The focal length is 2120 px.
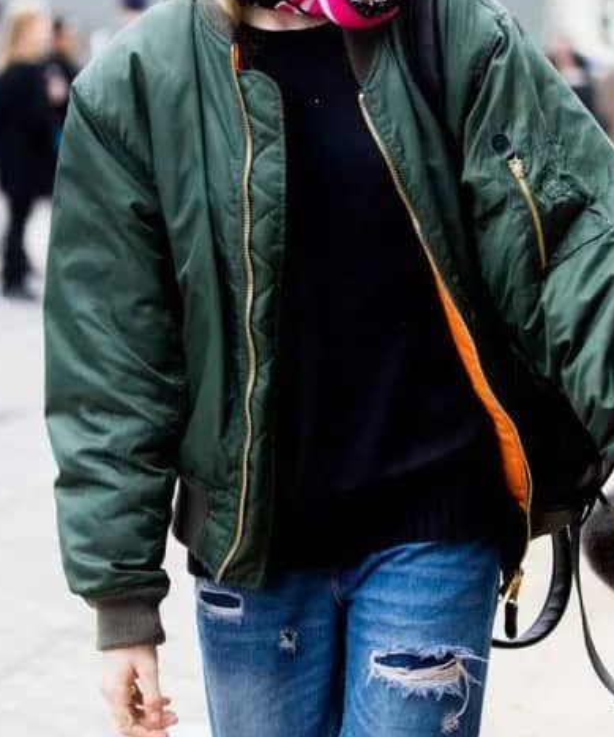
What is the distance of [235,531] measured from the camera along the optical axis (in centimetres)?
270

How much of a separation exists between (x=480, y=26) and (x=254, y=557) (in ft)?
2.39

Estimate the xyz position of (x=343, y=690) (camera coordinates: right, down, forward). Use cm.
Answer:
(5, 43, 282)

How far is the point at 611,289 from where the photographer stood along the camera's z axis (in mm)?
2612

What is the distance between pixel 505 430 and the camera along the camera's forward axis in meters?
2.69

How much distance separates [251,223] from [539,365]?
41cm

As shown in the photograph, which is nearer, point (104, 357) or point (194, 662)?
point (104, 357)

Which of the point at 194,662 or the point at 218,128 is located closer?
the point at 218,128

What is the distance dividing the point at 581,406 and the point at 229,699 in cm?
63

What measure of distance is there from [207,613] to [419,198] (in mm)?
634

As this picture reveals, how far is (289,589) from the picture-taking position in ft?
9.00

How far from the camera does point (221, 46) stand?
8.85ft

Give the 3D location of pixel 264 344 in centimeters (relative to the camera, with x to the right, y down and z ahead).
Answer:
(-5, -3, 265)

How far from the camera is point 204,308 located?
2697mm

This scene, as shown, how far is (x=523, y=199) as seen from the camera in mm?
2622

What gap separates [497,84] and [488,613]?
692 mm

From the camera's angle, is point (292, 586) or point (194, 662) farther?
point (194, 662)

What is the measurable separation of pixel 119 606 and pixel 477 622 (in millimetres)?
470

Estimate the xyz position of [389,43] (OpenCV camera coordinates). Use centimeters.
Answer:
(10, -41, 266)

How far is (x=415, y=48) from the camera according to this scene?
266 centimetres

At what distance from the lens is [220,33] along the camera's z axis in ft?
8.89
